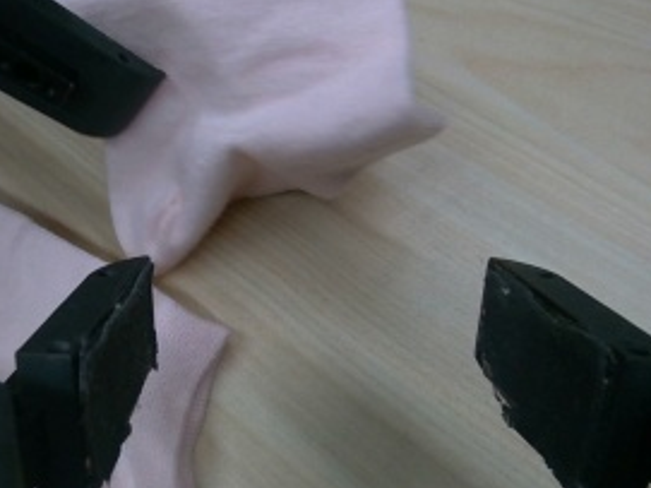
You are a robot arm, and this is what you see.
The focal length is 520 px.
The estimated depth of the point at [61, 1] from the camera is 12 centimeters.
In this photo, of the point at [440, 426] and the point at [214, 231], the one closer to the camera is the point at [440, 426].
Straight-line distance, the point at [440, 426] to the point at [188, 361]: 7 centimeters.
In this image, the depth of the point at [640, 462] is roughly 7 centimeters.
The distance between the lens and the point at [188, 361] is 14 centimeters.
